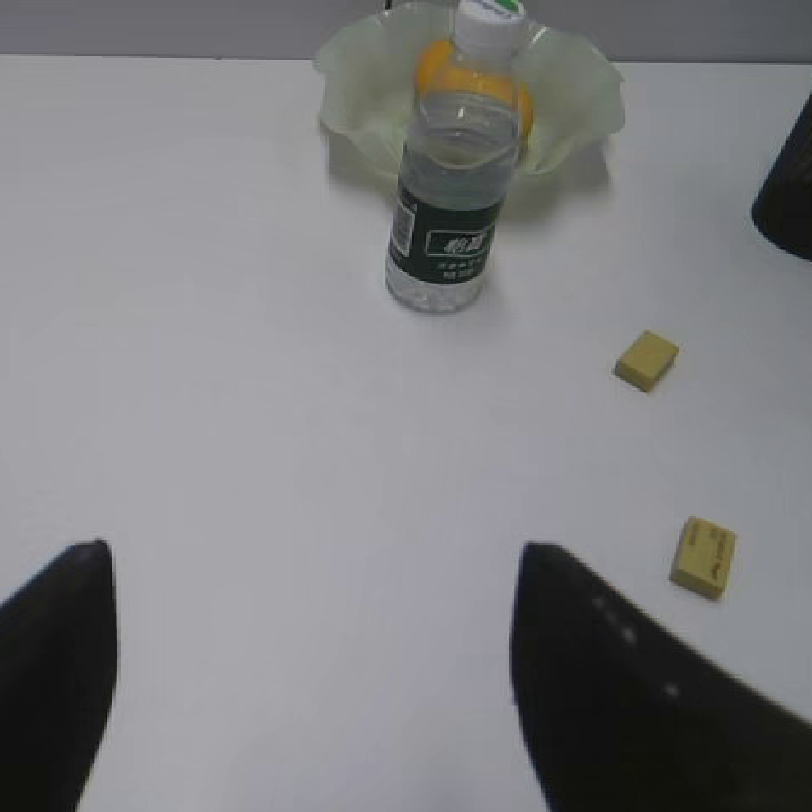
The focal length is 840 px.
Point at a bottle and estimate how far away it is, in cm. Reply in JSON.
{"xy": [460, 154], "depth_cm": 42.3}
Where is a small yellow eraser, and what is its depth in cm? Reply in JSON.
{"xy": [707, 545], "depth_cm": 38.6}
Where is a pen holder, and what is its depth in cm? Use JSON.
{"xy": [794, 211], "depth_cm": 53.5}
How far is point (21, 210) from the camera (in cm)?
55.6
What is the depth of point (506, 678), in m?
0.354
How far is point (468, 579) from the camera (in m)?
0.384
